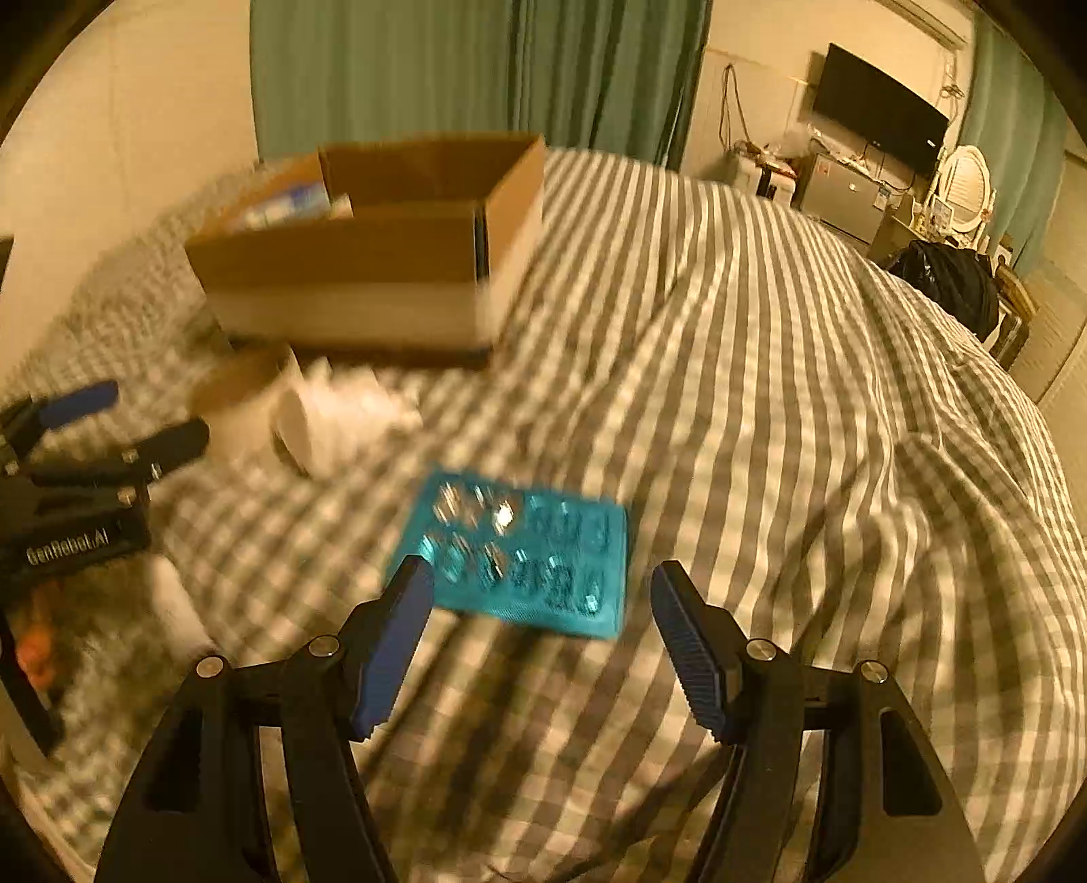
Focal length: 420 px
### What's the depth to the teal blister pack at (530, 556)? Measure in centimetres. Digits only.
16.6

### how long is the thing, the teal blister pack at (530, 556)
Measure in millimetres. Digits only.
94

